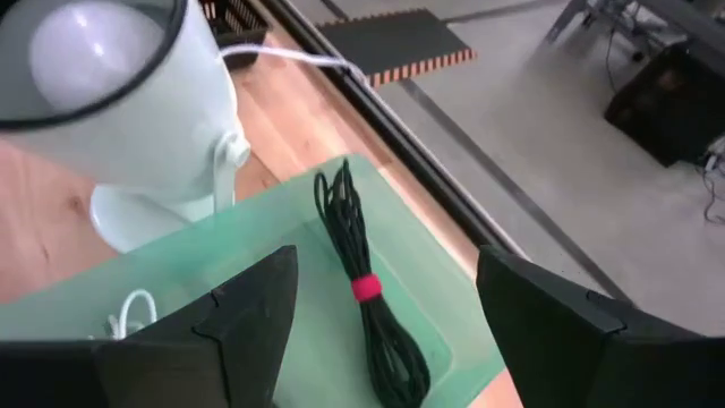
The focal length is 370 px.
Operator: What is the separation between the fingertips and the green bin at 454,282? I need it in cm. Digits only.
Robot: 24.2
